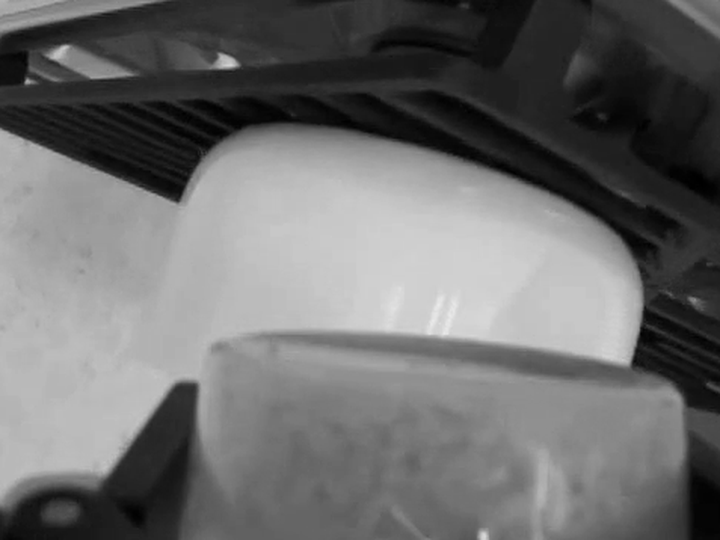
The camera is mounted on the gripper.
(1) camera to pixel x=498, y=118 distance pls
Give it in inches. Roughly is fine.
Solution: 14
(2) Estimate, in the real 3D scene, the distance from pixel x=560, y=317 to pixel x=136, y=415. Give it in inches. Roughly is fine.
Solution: 22
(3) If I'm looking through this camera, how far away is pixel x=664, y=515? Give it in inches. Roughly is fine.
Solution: 5
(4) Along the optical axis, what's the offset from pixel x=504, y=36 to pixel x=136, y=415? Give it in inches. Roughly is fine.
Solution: 22
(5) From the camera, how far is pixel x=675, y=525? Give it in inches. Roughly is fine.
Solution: 6
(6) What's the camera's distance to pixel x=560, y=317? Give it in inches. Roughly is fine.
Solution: 16
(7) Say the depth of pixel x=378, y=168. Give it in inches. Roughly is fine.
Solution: 16
